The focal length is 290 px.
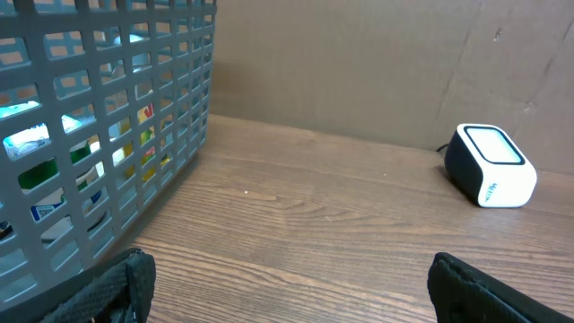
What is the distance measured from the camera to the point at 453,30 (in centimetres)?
49.9

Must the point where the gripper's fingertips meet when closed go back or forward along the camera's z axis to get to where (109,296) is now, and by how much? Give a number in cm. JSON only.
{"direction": "back", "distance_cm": 1.8}

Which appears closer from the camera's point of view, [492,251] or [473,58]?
[492,251]

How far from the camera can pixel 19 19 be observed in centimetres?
13.7

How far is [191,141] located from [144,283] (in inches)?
12.14

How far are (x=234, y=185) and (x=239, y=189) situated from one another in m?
0.013

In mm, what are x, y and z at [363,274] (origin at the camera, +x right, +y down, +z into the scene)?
(81, 119, 310)

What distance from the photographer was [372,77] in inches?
22.37

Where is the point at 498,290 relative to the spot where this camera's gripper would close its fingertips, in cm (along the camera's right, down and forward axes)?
(5.0, -0.4, -2.7)

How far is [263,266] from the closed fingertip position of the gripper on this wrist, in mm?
226

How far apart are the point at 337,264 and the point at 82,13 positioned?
303 millimetres

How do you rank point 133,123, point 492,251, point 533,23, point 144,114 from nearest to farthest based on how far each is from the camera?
point 133,123, point 144,114, point 492,251, point 533,23

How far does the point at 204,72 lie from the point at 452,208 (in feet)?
1.319

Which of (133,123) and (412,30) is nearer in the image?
(133,123)

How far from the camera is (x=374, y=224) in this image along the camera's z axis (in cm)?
38.0

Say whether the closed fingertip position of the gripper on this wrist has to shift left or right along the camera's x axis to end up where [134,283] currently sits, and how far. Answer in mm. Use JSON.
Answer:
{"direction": "left", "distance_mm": 45}

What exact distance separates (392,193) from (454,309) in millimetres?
383

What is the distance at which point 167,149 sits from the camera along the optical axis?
12.54 inches

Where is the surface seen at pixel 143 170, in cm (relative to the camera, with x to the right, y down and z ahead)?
(-14.0, 0.8, 28.0)

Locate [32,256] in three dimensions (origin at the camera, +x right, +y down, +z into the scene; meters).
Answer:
(-0.158, 0.058, 0.178)

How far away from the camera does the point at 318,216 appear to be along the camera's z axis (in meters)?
0.384

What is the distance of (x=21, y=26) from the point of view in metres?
0.138

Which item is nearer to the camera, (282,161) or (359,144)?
(282,161)

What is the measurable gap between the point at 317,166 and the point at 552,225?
0.349 meters

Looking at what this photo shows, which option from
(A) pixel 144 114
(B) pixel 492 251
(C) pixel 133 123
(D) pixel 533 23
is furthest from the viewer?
(D) pixel 533 23

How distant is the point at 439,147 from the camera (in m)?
0.601

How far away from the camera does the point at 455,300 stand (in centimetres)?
8.1
